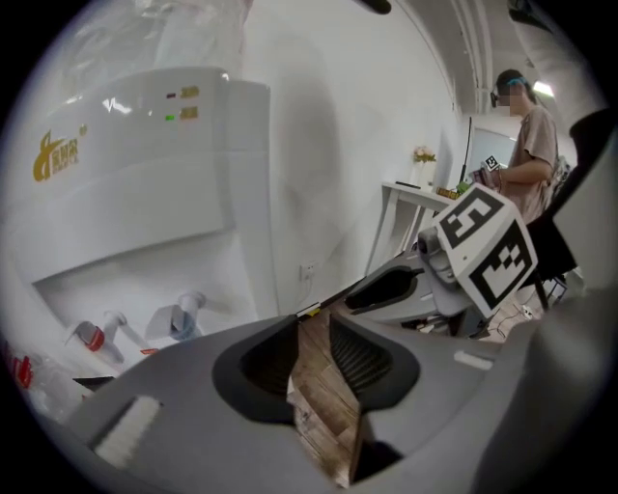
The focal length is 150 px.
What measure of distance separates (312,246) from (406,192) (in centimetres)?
52.8

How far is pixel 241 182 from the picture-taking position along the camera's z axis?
0.078 m

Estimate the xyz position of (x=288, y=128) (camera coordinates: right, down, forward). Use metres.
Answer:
(-0.061, -0.308, 0.321)

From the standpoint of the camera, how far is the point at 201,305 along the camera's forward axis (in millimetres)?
126

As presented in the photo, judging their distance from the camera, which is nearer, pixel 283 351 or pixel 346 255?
pixel 283 351

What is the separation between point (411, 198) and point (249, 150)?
29.94 inches

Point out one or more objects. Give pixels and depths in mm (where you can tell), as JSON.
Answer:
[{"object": "blue tap", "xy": [179, 317]}, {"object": "red tap", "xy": [97, 338]}, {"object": "person", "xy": [526, 145]}, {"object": "white table", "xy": [414, 192], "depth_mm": 560}]

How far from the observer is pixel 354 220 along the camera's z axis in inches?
25.88

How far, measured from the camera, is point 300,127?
13.27 inches

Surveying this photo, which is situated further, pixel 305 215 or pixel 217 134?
pixel 305 215

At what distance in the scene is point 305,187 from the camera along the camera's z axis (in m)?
0.435

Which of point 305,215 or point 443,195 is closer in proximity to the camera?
point 305,215

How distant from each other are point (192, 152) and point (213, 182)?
0.83 inches

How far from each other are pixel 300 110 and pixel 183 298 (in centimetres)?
47.6

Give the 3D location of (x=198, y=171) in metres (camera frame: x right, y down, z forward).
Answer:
(-0.061, -0.040, 0.061)

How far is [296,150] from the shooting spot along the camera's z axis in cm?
36.4

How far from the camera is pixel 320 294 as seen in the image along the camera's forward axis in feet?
2.503

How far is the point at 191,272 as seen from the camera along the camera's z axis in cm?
10.3
